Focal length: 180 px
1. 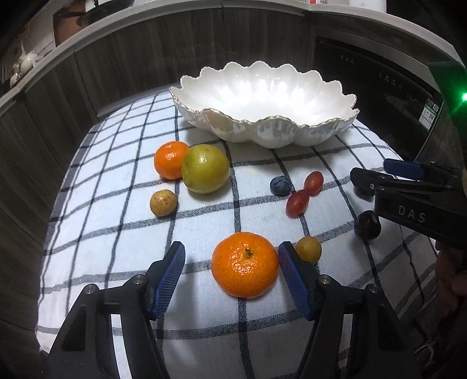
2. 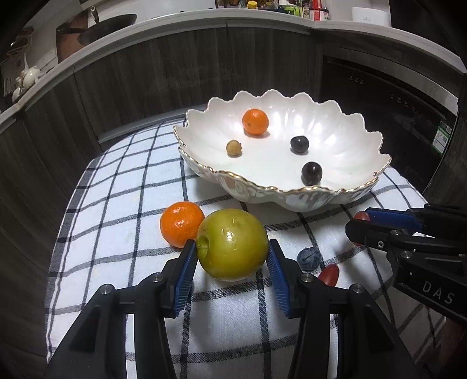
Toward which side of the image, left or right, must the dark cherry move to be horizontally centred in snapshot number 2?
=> left
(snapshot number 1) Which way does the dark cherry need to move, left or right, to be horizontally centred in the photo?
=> left
